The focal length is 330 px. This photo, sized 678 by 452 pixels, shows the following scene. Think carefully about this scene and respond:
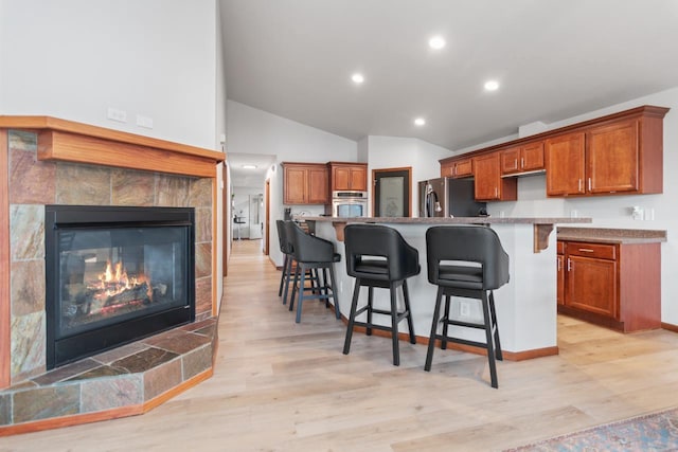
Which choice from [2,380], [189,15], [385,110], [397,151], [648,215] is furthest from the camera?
[397,151]

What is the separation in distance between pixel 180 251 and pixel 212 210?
0.39m

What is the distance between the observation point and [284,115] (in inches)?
247

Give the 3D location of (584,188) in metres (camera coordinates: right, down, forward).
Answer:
(2.68, -0.41, 3.66)

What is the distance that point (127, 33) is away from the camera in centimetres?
210

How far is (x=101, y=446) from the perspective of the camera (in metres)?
1.48

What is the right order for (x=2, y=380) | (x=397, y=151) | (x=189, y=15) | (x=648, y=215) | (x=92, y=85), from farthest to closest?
(x=397, y=151) > (x=648, y=215) > (x=189, y=15) > (x=92, y=85) > (x=2, y=380)

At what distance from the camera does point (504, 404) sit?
5.98 ft

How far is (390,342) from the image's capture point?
2.71 metres

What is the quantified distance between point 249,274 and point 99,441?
4.33 meters

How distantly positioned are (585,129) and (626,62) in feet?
2.53

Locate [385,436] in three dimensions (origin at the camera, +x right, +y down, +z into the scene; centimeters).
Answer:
(21, 98, 156)

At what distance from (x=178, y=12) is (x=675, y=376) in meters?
4.15

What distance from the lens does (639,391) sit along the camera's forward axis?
198 centimetres

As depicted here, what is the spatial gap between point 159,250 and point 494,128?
15.6 feet

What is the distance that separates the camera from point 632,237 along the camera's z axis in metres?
3.37

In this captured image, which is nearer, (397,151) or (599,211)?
(599,211)

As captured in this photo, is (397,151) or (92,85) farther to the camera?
(397,151)

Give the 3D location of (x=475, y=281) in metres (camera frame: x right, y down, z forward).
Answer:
(0.83, 0.34, 2.05)

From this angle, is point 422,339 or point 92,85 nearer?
point 92,85

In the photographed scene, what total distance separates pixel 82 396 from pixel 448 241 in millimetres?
2120

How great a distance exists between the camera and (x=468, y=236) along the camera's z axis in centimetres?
202

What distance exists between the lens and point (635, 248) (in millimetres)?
3082
